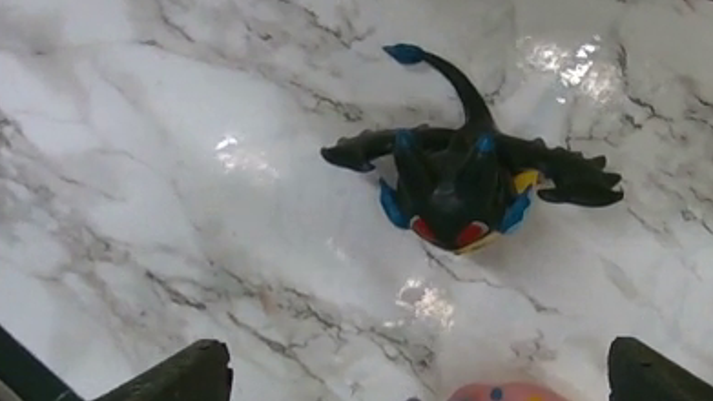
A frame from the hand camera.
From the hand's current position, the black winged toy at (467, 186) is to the right.
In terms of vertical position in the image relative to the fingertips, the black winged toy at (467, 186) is further up.
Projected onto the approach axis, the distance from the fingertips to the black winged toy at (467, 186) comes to 0.066m.
